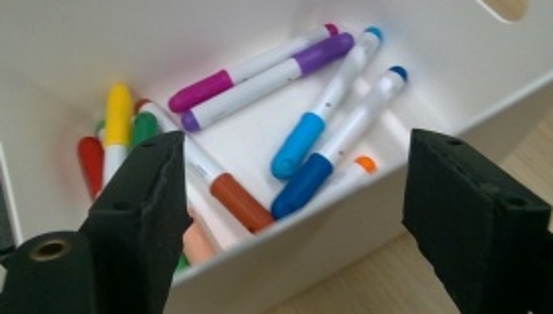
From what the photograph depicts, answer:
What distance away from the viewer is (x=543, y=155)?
27.8 cm

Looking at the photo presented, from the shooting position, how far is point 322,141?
288mm

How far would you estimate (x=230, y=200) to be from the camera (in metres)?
0.261

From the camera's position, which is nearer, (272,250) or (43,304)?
(43,304)

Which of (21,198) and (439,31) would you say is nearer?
(21,198)

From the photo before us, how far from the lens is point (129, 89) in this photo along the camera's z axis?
28.9cm

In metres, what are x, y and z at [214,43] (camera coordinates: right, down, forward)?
(-0.043, -0.079, 0.297)

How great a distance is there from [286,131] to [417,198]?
0.663ft

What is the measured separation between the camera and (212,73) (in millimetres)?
312

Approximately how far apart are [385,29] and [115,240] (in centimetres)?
27.2

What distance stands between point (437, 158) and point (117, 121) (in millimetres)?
225

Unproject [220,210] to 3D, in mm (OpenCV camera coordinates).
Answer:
(-35, 33, 272)

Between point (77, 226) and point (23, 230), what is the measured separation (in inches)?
2.44

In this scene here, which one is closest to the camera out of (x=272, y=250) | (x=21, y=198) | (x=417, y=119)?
(x=272, y=250)

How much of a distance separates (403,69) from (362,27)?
4.5 cm

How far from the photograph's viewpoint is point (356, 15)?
1.018 ft

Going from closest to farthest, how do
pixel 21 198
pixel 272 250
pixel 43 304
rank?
pixel 43 304 → pixel 272 250 → pixel 21 198

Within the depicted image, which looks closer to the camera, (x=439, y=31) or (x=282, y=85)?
(x=439, y=31)

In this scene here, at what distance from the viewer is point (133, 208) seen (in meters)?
0.071

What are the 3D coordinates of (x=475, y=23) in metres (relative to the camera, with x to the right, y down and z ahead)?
(0.106, -0.072, 0.233)

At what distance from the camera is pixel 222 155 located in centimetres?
29.0

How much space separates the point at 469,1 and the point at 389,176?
16.2 centimetres

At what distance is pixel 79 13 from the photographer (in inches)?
9.08
